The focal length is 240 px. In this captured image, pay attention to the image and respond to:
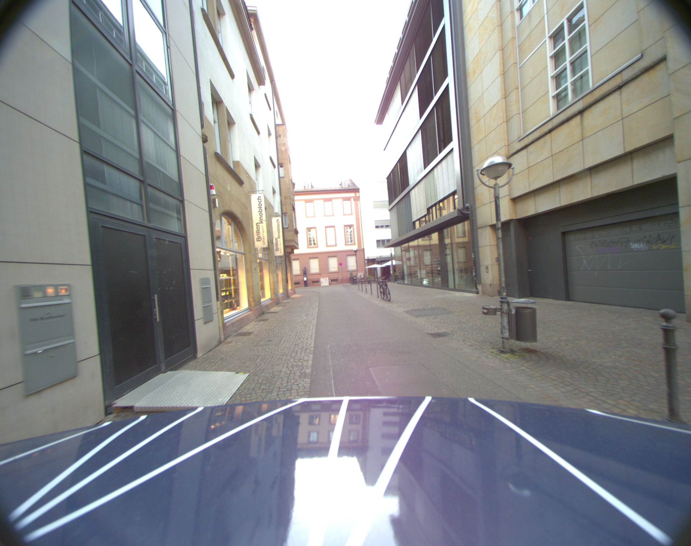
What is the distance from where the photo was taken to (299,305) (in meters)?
13.7

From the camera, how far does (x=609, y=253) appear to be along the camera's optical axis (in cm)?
680

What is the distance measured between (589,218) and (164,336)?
10905mm

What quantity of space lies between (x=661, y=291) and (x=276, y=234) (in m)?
14.1

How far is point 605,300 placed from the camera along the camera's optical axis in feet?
22.9

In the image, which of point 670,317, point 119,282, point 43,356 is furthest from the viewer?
point 670,317

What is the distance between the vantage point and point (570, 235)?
306 inches

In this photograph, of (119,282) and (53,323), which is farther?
(119,282)

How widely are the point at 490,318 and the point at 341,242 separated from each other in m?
31.7

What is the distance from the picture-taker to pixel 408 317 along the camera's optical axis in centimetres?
887

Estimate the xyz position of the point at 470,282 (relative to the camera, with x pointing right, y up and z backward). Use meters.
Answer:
(7.25, -0.41, -14.22)

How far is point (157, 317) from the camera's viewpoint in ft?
12.7

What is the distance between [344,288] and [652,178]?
897 inches

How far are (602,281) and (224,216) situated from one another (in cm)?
1122

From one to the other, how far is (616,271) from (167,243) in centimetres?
1080

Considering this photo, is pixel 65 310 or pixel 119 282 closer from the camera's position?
pixel 65 310

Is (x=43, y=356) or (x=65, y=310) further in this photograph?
(x=65, y=310)

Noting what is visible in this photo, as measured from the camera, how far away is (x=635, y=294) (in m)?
6.30

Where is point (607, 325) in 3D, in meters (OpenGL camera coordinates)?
(6.23, -1.18, -5.79)

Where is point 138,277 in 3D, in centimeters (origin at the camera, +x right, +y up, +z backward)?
(-301, -2, -351)

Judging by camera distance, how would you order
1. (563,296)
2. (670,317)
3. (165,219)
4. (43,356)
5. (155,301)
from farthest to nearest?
(563,296), (670,317), (165,219), (155,301), (43,356)

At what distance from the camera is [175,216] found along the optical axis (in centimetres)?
457

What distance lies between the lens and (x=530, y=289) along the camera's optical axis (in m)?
9.33
